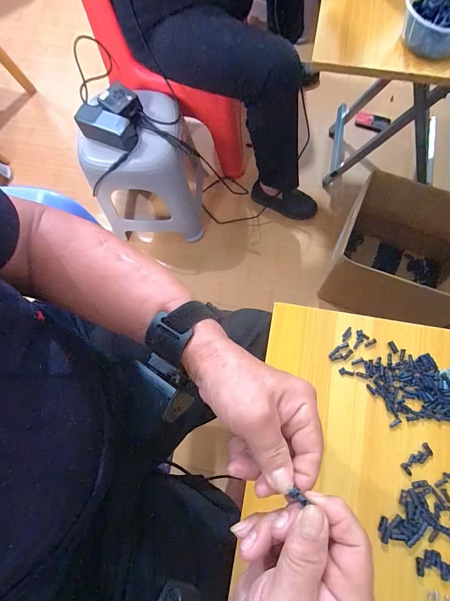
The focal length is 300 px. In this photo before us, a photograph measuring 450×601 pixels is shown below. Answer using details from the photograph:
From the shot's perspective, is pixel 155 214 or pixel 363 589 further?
pixel 155 214

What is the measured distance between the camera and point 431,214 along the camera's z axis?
823mm

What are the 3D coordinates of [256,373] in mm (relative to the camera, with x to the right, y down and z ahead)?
(25, 56, 213)

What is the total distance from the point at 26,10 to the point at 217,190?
130.0 centimetres

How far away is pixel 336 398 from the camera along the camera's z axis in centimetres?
37.8

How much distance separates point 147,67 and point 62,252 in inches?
35.23

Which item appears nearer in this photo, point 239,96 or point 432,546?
point 432,546

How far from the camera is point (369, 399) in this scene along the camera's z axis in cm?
37.1

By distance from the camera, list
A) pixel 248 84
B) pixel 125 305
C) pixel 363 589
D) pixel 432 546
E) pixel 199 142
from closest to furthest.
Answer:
pixel 363 589 → pixel 125 305 → pixel 432 546 → pixel 248 84 → pixel 199 142

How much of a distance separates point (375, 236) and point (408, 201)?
0.161 meters

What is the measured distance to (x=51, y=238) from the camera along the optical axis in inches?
10.80

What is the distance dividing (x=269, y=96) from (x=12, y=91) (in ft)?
4.057

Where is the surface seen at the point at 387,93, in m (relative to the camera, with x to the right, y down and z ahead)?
(0.647, -0.795, 1.216)

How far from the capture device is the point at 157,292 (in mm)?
260

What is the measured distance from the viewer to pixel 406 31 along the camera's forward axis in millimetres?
587

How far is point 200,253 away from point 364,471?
2.787 feet

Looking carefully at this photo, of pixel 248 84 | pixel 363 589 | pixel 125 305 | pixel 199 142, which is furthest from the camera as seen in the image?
pixel 199 142

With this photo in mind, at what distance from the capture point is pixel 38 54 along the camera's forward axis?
1.526m

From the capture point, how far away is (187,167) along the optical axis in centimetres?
115.0

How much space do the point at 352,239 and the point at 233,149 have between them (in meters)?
0.496

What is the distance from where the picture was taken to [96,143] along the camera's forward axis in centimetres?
87.2

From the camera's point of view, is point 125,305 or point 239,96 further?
point 239,96

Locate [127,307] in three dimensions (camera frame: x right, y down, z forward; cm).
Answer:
(-8.1, 0.9, 26.1)
